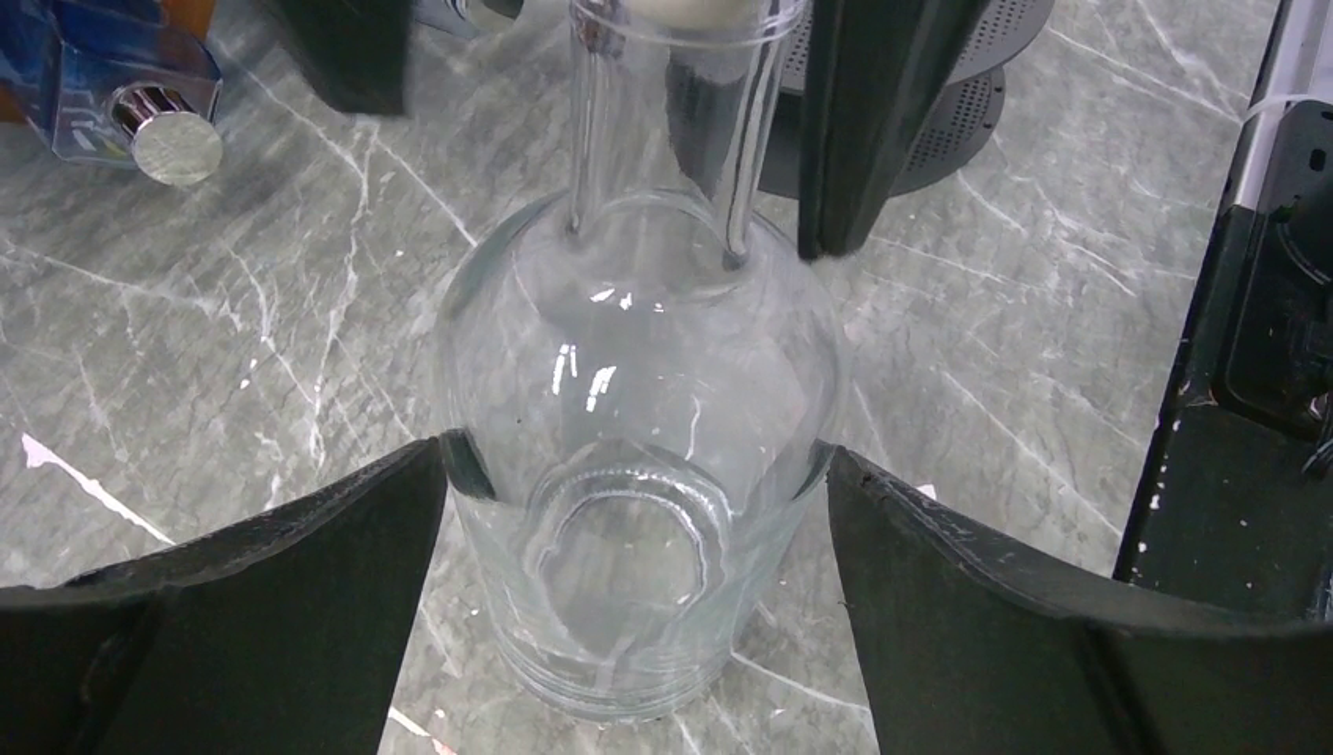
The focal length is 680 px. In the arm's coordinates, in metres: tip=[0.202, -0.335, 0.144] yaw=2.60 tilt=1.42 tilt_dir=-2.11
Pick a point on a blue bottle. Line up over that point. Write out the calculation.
Blue bottle: at (113, 79)
Spot straight below the gripper: (661, 597)
Error right in the image: about -0.226 m
Error up in the image: about 0.186 m
Image right, in the arm's axes = (cos(yaw), sin(yaw)) = (cos(2.60), sin(2.60)) = (-0.857, 0.516)
Image up, in the arm's axes = (-sin(yaw), cos(yaw)) = (-0.516, -0.857)
Move = error right * image right + error up * image up = -0.226 * (-0.857, 0.516) + 0.186 * (-0.516, -0.857) = (0.098, -0.276) m
New position = tip + move = (0.202, -0.335) + (0.098, -0.276) = (0.300, -0.611) m
Length of the move = sqrt(0.098^2 + (-0.276)^2) = 0.293 m
Lined up before the move (within 0.02 m)? 0.293 >= 0.02, so no
